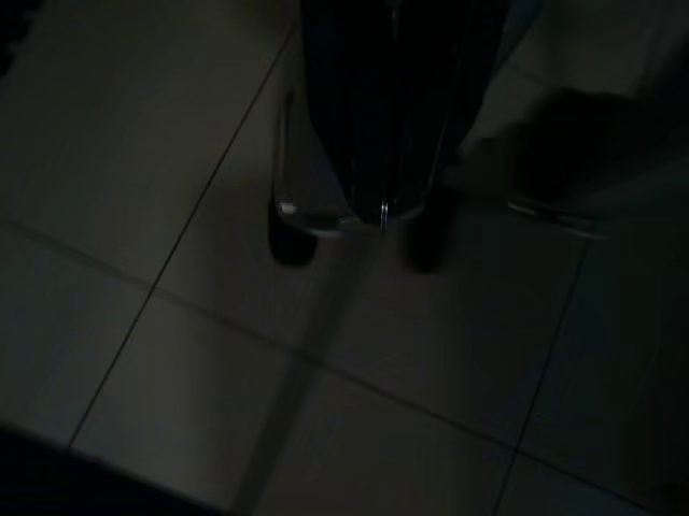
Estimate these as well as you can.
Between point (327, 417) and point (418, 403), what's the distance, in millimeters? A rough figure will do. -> approx 136 mm
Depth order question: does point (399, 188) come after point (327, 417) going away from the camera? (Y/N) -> N.
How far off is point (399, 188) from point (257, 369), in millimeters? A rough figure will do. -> Estimated: 560 mm.
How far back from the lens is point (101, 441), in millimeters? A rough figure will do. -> Estimated at 572 mm.
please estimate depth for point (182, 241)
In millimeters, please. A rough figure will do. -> About 605 mm.
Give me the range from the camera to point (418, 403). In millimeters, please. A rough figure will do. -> Roughly 635 mm from the viewpoint.
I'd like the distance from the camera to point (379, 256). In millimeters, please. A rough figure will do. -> Estimated at 638 mm.
